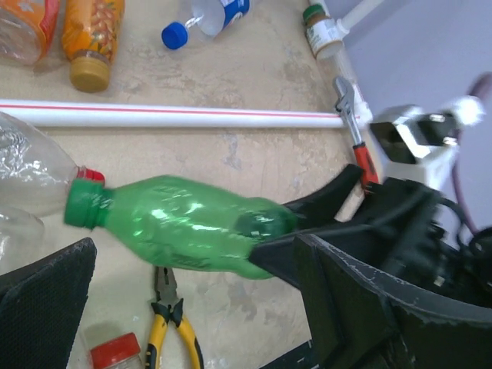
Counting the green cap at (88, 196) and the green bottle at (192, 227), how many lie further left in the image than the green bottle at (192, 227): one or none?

one

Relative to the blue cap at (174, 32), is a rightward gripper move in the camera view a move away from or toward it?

away from

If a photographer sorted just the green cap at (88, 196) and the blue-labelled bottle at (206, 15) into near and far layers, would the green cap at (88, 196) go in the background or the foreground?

the foreground

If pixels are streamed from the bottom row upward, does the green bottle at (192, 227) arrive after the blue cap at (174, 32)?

no

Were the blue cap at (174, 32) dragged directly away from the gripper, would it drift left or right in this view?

left

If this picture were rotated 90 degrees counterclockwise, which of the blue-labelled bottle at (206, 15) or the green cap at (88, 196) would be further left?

the blue-labelled bottle

